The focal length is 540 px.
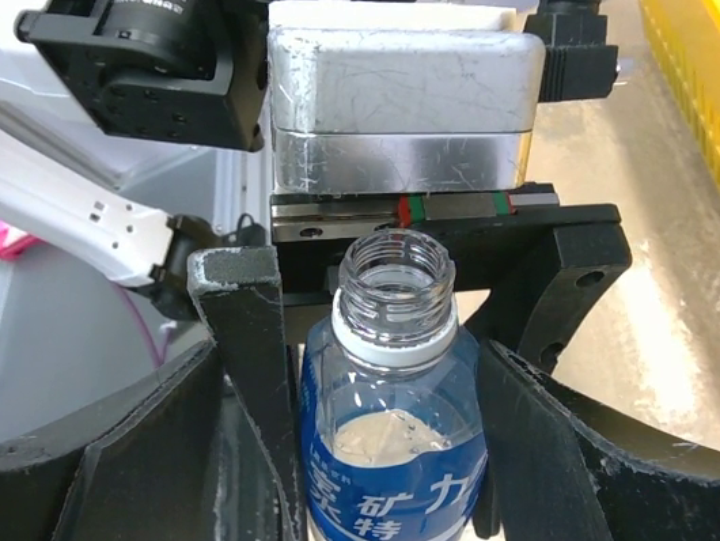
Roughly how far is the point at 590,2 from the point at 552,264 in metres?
0.068

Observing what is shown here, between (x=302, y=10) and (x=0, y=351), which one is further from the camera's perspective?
(x=0, y=351)

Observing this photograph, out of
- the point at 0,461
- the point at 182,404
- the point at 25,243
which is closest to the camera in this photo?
the point at 0,461

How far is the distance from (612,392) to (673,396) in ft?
0.131

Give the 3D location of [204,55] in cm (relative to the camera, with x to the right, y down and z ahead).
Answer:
(-5.7, -7.9, 19.7)

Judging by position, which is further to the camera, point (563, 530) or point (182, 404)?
point (182, 404)

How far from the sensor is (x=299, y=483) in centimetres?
16.9

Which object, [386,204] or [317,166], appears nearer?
[317,166]

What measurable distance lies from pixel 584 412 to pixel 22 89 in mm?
241

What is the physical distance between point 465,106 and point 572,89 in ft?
0.076

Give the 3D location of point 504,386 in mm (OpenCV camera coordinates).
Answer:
(31, 25, 114)

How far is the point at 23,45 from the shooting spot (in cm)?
19.8

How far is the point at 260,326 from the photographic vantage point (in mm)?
136

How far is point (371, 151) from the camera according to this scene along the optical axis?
8.2 centimetres

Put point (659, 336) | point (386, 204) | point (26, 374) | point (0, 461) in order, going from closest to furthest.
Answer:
1. point (0, 461)
2. point (386, 204)
3. point (659, 336)
4. point (26, 374)

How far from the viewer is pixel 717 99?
0.324m

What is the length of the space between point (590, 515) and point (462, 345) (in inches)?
2.84

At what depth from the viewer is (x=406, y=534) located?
0.152 meters

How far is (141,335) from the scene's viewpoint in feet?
2.120

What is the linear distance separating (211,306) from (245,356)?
2.3cm

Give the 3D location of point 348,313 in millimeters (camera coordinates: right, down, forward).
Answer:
(-3, 10, 129)

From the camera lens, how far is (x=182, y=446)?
0.105 meters

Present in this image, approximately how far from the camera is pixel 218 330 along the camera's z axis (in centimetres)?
13.5
